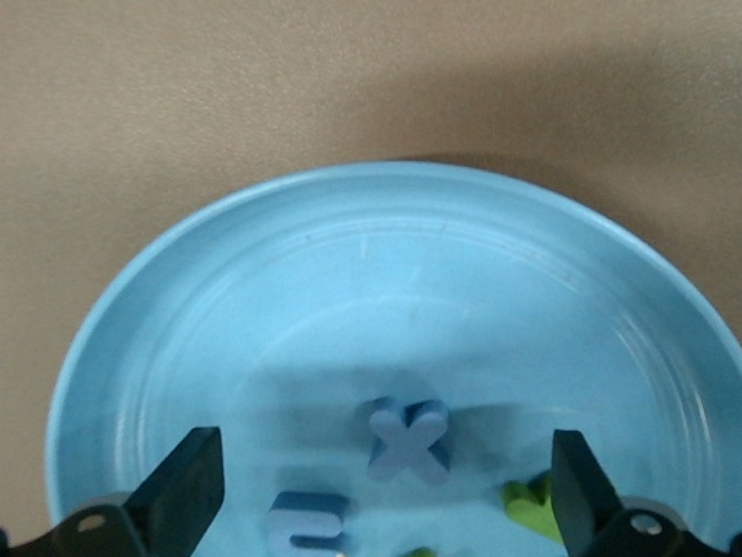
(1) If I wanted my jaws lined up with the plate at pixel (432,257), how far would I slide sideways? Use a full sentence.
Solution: Taken left-right from the claw, the plate at pixel (432,257) is located 1.3 cm right.
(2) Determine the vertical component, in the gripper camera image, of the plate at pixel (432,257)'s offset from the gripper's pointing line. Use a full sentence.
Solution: In the eye-in-hand camera, the up/down gap between the gripper's aim and the plate at pixel (432,257) is 6.0 cm up.
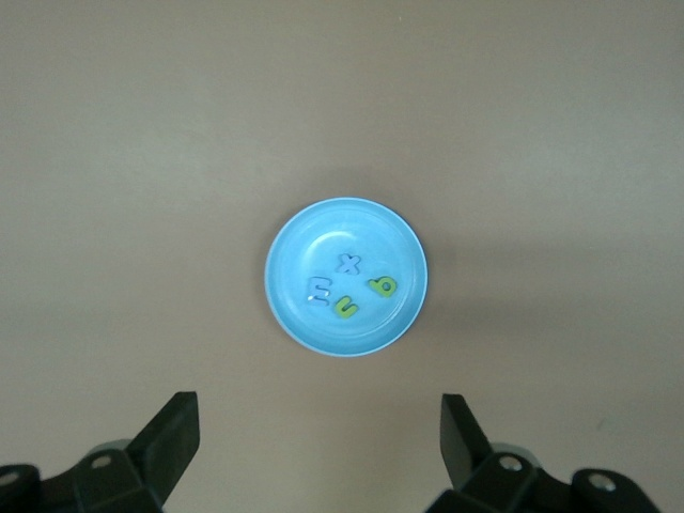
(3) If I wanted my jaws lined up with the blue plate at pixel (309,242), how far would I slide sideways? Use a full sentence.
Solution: Taken left-right from the claw, the blue plate at pixel (309,242) is located 3.6 cm left.
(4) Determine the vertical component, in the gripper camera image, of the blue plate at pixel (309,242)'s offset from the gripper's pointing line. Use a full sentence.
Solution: In the eye-in-hand camera, the up/down gap between the gripper's aim and the blue plate at pixel (309,242) is 5.4 cm up.
